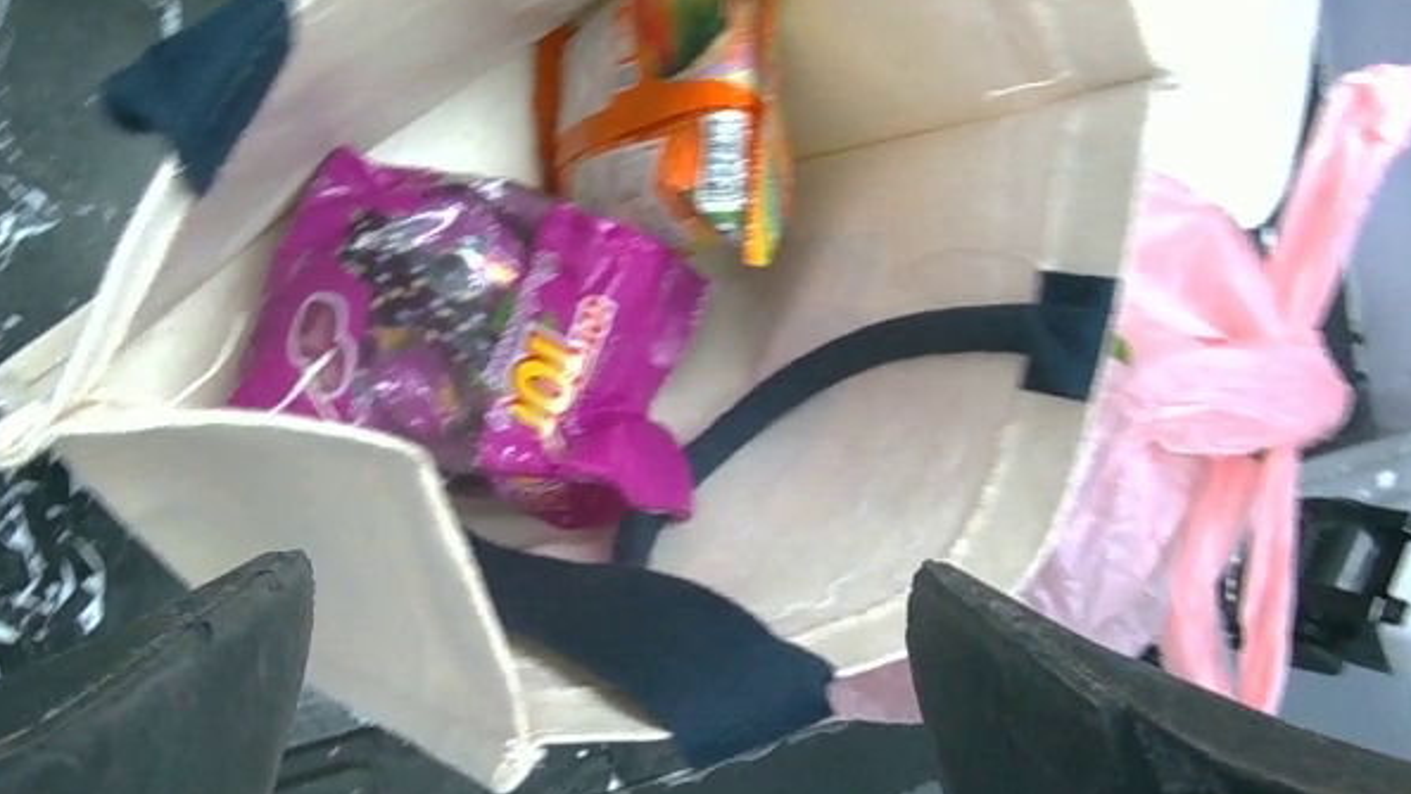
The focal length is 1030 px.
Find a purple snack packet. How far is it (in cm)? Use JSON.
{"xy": [473, 326], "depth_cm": 38.2}
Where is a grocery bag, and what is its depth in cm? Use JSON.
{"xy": [1048, 27], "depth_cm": 30.2}
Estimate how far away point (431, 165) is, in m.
0.454
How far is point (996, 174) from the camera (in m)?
0.331
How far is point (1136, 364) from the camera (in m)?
0.352
